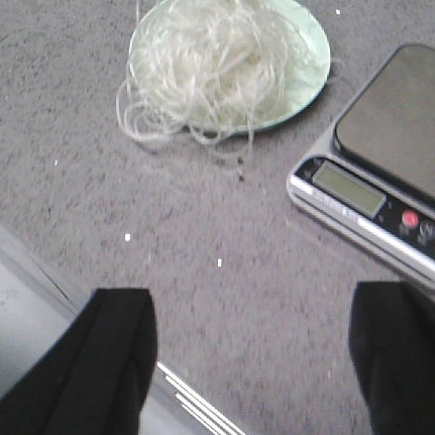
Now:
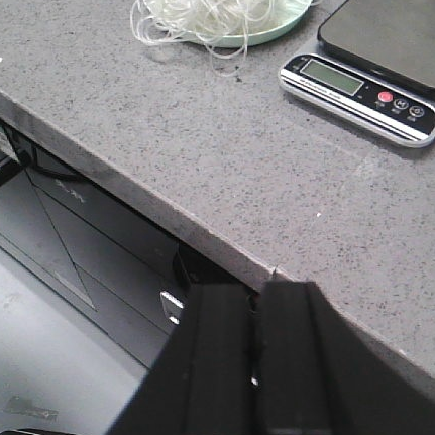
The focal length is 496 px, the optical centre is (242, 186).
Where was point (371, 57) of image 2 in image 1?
[396, 167]
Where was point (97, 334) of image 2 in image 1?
hidden
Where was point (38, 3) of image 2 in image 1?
[12, 65]
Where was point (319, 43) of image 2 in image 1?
[335, 143]
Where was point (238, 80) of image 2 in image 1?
[241, 179]
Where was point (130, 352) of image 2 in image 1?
hidden
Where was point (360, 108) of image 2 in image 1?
[381, 235]
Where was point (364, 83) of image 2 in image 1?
[386, 199]
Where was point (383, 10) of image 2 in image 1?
[409, 97]
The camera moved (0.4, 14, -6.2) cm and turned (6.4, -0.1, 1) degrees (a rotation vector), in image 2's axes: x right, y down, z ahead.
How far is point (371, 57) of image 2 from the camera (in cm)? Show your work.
Same point in image 1: (396, 167)
Lens distortion: small
Corrected for the turn = (396, 167) rotated by (-6.4, 0.1, -1) degrees = (397, 220)
Disparity in y = 220 - 57 = 163 px
Pixels from centre = 220 - 186 = 34 px
Depth = (focal length · move down - pixels from centre · move ahead) / disparity = (496 · 14 - 34 · (-6.2)) / 163 = (6944 - (-210.8)) / 163 = 7154.8 / 163 = 43.9 cm
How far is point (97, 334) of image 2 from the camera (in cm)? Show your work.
Same point in image 1: hidden, so can't triangulate
Estimated depth ≈ 120.1 cm
